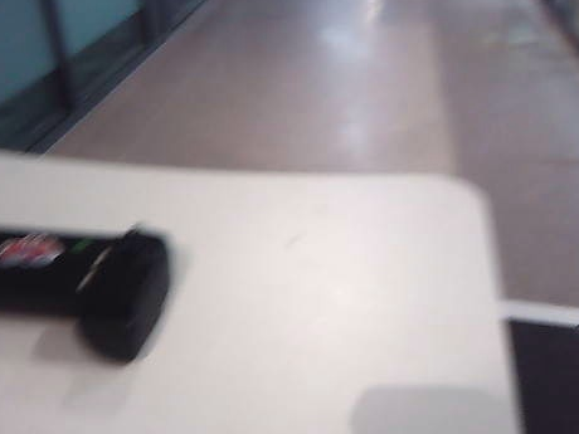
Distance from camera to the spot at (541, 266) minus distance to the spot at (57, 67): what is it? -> roughly -2.4 feet
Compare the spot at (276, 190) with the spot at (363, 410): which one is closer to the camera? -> the spot at (363, 410)
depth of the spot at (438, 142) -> roughly 7.3 feet
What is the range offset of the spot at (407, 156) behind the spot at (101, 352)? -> roughly 5.8 feet
